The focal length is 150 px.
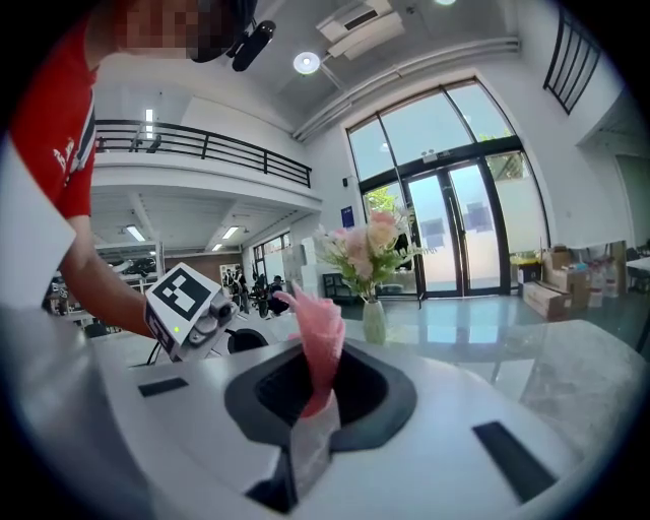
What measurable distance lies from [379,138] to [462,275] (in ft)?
10.855

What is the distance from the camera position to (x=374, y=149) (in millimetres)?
2938

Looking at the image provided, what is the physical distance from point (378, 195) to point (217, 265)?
21.354 ft

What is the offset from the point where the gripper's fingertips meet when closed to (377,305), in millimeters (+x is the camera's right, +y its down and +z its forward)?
(124, 49, 236)

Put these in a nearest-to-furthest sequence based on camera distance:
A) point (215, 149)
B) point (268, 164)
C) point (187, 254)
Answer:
1. point (215, 149)
2. point (268, 164)
3. point (187, 254)

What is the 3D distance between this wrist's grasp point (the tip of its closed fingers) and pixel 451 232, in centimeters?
309.8

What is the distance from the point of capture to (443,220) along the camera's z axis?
7.567 ft

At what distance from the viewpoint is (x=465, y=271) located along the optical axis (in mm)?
2129

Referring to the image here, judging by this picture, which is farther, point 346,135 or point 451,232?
point 346,135

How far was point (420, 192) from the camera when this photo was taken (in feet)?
8.185

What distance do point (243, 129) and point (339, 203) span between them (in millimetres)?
2865

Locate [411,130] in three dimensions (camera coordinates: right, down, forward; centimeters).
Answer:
(175.7, -271.7, 236.8)

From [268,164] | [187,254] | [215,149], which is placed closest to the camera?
[215,149]

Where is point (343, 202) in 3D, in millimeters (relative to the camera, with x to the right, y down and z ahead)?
(374, -1313, 3289)

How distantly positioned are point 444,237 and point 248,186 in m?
3.639

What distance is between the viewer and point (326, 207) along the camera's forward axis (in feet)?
11.838

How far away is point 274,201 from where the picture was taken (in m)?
2.905

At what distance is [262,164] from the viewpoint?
2818 millimetres

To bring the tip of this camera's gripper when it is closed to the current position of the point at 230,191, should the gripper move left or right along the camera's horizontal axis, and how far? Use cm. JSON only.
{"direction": "left", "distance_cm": 163.1}

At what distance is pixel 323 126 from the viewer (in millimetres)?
3414

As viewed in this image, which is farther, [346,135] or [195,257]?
[195,257]

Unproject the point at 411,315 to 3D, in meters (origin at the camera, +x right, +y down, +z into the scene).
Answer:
(1.282, 0.816, 2.087)

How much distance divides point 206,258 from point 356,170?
6.411 meters

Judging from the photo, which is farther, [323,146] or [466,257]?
[323,146]

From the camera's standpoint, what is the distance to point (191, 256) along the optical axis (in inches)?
196.91

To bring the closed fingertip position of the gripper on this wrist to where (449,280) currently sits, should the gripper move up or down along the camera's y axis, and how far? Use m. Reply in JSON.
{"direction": "down", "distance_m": 0.295}

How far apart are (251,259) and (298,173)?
12.455 ft
